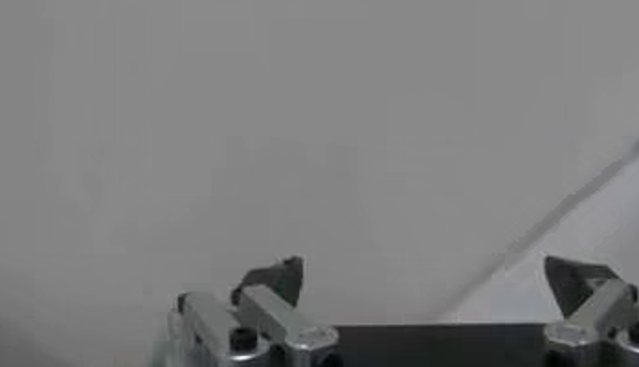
<question>Is the spot at (472, 195) less than 90 cm from the camera?</question>
<answer>Yes.</answer>
<question>Can you see whether the spot at (483, 50) or the spot at (10, 300) is farther from the camera?</question>
<answer>spot at (10, 300)</answer>
<question>Determine the distance from the spot at (472, 195) to the spot at (595, 169). In cm, please. Round it. Digits only.</question>
<answer>13</answer>
<question>Checking: how far is the spot at (502, 270) from my camera right now in cm? Round it. Digits only.</question>
<answer>63</answer>
<question>How far are the spot at (502, 270) and the spot at (483, 50) from each other in cm? Round it. Digits only.</question>
<answer>24</answer>
